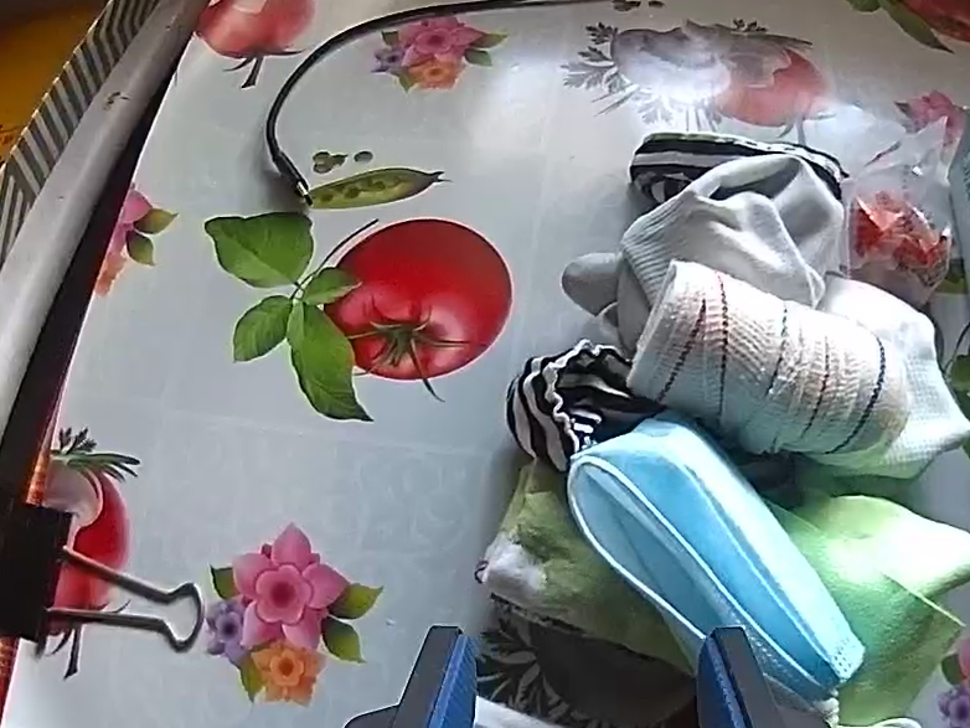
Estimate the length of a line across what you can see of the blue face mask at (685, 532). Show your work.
Physical size: about 8.4 cm
Endpoints: (607, 442), (831, 701)
Size in pixels = sqrt((831 - 607)^2 + (701 - 442)^2) = 342 px
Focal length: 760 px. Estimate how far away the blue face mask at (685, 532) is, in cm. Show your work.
Depth = focal length * physical size / size in pixels = 760 * 8.4 / 342 = 18.7 cm
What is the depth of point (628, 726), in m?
0.22
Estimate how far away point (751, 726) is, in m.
0.09
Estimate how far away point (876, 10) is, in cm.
34.6
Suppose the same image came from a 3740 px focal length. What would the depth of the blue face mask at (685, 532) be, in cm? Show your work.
Depth = focal length * physical size / size in pixels = 3740 * 8.4 / 342 = 91.9 cm
